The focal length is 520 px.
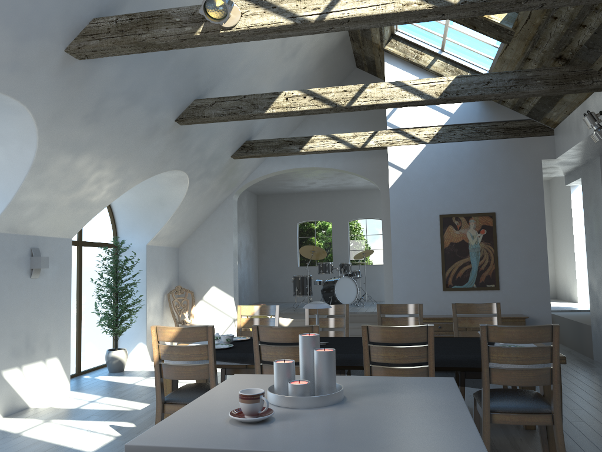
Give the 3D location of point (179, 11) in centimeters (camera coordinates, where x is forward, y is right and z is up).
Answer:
(385, -90, 158)

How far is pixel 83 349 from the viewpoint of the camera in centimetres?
730

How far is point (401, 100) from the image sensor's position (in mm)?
5471

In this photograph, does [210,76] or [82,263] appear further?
[82,263]

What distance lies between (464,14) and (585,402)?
13.0ft

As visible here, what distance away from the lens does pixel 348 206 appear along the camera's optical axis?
13.9m

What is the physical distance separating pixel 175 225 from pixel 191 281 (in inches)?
49.9

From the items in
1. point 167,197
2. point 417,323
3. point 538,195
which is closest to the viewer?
point 417,323

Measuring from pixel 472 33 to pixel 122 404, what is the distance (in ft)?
19.3

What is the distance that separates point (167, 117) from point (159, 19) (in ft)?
6.53

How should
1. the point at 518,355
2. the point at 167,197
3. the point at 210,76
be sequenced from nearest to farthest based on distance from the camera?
the point at 518,355 → the point at 210,76 → the point at 167,197

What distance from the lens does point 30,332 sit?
218 inches

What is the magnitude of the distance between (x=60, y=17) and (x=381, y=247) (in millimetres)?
10956

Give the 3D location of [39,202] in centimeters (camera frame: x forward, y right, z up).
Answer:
(527, -264, 23)

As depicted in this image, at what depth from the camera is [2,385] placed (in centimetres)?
513

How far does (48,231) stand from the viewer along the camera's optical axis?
19.0 feet

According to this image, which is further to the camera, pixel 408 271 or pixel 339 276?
pixel 339 276

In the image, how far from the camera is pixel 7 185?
4.89 m

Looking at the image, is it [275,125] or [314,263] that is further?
[314,263]

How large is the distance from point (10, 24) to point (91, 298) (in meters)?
4.80

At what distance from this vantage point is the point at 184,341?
143 inches

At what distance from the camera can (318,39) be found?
7042 millimetres

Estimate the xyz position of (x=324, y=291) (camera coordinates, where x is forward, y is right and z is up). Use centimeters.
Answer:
(1175, 52, -146)
